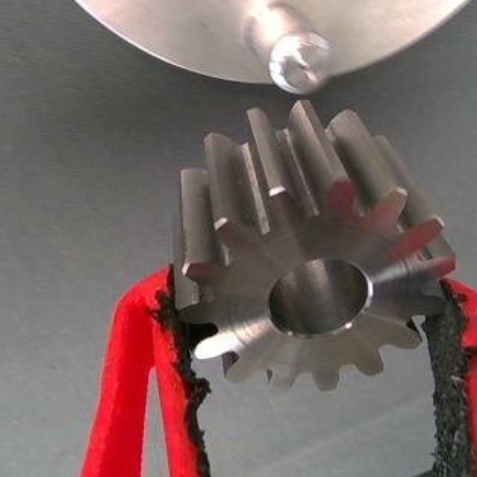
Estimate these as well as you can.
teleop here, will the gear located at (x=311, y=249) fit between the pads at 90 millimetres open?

Yes

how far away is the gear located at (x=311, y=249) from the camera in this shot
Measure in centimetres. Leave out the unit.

8.2

